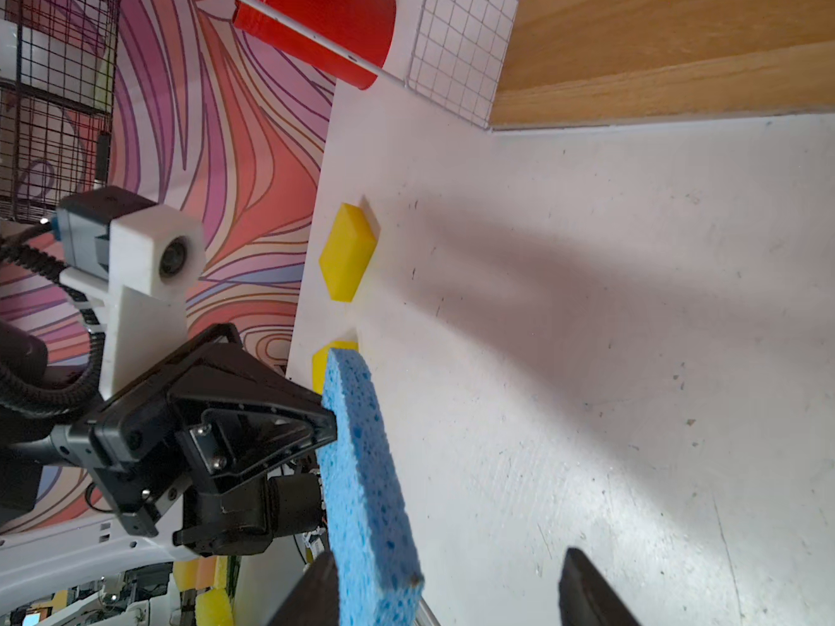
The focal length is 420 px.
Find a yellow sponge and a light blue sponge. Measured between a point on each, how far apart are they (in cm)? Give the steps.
Yellow sponge: at (350, 247), depth ~ 47.6 cm
Light blue sponge: at (367, 517), depth ~ 13.5 cm
Gap in the image plane ~ 16.5 cm
Depth gap = 47.6 - 13.5 = 34.1 cm
Straight-line distance = sqrt(gap in the image plane**2 + depth gap**2) = sqrt(16.5**2 + 34.1**2) = 37.9 cm
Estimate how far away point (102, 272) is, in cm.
18.3
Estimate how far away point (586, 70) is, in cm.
24.8
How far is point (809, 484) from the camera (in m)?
0.163
